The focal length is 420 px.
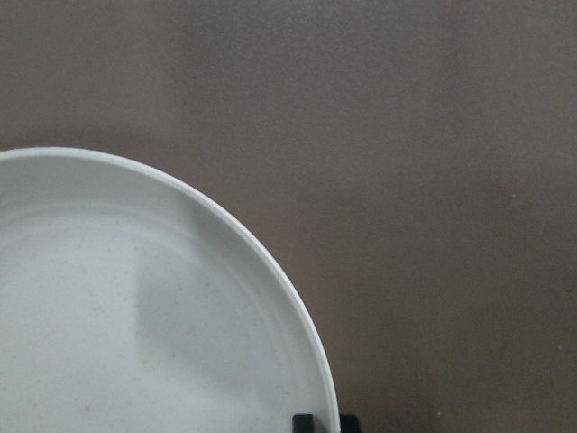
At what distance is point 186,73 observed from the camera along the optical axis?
168 mm

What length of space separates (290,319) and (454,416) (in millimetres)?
78

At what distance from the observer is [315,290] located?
0.550ft

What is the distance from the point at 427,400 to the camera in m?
0.17

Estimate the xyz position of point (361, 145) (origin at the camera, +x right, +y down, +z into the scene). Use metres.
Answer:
(0.028, -0.028, 0.165)

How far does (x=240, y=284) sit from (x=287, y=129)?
64 mm

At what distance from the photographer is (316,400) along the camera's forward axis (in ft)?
0.51

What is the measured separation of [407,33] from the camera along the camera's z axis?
0.16m

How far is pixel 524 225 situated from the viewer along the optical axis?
0.16m

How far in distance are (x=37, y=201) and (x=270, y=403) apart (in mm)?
118

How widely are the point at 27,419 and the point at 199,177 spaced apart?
0.12 meters

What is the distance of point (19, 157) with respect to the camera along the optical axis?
14.5 centimetres

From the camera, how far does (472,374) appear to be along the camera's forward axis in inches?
6.52

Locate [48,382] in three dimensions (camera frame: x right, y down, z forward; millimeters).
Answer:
(-97, 67, 167)

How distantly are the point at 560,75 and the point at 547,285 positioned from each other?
82 millimetres

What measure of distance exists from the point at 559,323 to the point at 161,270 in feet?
0.52

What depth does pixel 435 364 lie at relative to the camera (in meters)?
0.17

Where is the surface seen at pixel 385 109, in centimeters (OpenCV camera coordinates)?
(3.8, -4.2, 16.5)
